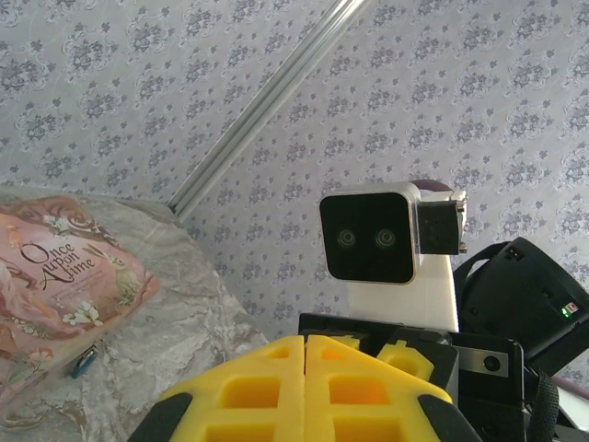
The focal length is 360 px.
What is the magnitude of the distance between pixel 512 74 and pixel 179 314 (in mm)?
718

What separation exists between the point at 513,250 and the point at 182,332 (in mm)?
498

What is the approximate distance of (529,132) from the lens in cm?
62.9

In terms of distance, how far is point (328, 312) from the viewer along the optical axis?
2.471ft

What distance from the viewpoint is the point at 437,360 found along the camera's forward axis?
0.123 meters

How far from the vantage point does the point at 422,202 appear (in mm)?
153

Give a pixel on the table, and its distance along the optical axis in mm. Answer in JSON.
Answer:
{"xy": [184, 322], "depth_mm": 590}

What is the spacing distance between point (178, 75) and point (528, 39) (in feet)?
2.041

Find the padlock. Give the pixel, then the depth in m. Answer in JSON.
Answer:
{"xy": [85, 361], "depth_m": 0.374}

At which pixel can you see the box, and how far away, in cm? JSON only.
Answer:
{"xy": [55, 276], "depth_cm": 37.2}

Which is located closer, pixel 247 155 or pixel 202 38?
pixel 202 38

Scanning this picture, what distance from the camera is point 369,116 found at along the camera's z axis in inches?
29.08

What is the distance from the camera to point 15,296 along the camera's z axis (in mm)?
325

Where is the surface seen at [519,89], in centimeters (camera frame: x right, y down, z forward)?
(39.4, -23.5, 63.7)

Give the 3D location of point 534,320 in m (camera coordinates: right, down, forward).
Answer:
(0.128, 0.054, 0.195)

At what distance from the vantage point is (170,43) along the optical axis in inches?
22.34

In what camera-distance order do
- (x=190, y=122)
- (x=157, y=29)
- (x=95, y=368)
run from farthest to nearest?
(x=190, y=122), (x=157, y=29), (x=95, y=368)

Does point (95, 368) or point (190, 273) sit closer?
point (95, 368)

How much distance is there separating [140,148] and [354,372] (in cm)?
71.5

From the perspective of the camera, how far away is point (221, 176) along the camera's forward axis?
0.867m
